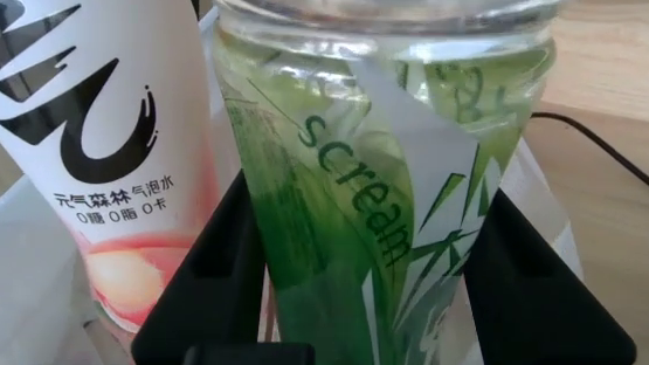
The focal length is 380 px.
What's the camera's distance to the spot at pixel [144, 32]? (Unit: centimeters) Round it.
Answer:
About 10 cm
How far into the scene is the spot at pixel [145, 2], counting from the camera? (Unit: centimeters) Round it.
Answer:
About 10 cm
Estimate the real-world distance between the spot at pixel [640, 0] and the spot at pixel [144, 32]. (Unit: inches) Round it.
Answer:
About 15 in
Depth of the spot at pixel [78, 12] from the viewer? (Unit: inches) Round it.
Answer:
About 4 in
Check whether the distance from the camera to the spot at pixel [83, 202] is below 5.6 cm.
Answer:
No
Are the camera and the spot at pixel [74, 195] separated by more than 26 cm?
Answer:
No
